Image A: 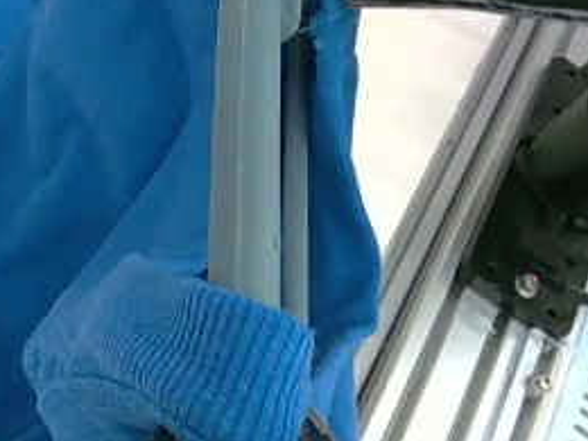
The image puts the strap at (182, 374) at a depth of 12 cm.
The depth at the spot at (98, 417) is 13 cm.
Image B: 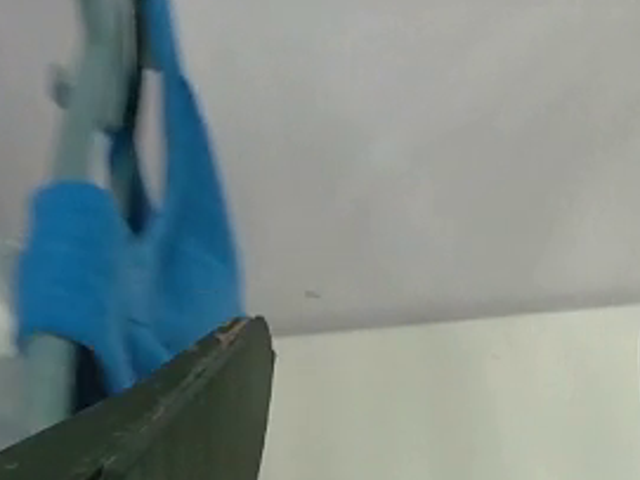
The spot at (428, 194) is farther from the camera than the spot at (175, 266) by 38 cm.
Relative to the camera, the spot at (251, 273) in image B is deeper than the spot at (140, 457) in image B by 70 cm.
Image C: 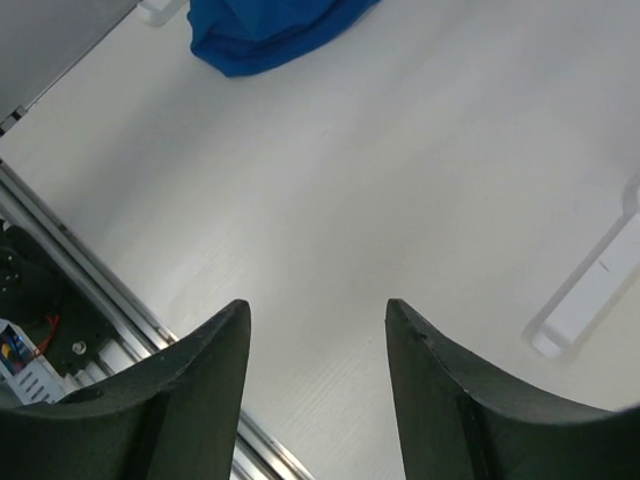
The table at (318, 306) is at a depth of 45 cm.
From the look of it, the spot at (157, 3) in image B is 38 cm from the camera.
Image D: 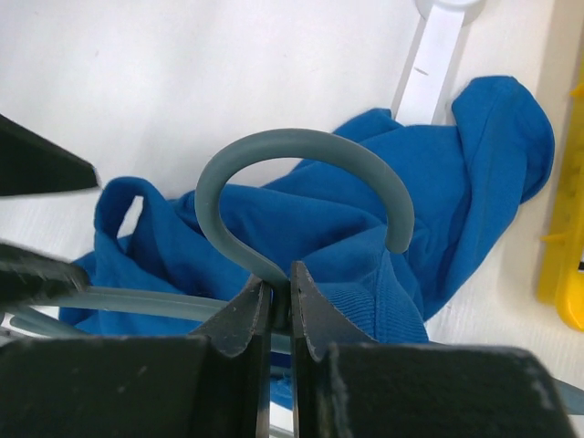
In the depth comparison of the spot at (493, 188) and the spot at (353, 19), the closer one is the spot at (493, 188).
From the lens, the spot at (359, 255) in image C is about 46 cm away.
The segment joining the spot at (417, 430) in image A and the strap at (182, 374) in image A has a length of 32 cm.
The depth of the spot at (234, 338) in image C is 12 cm.
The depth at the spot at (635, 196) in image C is 41 cm.
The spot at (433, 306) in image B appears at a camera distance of 84 cm.
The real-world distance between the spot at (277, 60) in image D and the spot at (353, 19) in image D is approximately 8 cm.
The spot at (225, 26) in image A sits 14 cm from the camera.
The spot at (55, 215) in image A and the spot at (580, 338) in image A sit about 33 cm from each other.
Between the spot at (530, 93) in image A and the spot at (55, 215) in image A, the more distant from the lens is the spot at (530, 93) in image A.
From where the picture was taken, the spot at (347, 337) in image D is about 8 cm away.
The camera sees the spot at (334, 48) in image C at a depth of 55 cm.
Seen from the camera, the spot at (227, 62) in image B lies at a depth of 65 cm.
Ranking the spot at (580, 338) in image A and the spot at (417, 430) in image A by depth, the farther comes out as the spot at (580, 338) in image A.
